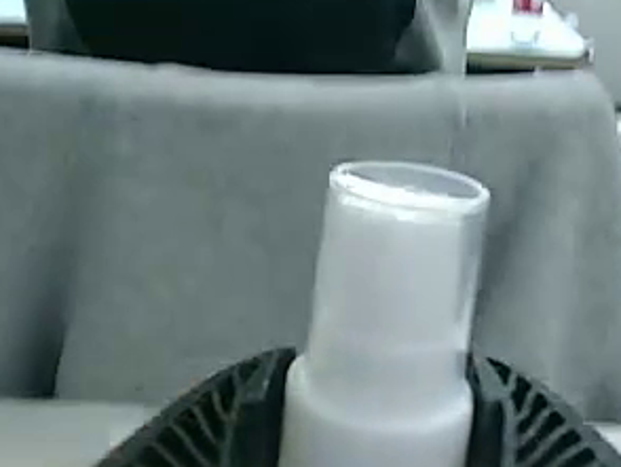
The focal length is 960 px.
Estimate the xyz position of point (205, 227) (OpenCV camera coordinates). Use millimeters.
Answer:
(-59, -4, 543)

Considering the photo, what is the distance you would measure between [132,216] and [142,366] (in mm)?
94

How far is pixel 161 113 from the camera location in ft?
1.707

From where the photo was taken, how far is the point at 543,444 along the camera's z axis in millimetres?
109

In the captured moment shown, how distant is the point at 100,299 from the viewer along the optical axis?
562 mm

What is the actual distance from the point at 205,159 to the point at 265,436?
1.369ft

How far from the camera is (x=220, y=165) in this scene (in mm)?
531

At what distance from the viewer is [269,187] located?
0.535m

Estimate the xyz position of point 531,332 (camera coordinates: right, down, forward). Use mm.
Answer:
(129, 58, 554)

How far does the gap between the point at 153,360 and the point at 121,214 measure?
0.092 m

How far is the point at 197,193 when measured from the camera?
0.536m

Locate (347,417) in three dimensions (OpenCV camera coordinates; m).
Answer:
(0.005, 0.023, 0.119)

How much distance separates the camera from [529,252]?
0.540 metres

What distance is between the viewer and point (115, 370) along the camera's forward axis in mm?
578

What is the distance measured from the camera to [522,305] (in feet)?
1.801

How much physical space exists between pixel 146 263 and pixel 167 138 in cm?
7.5
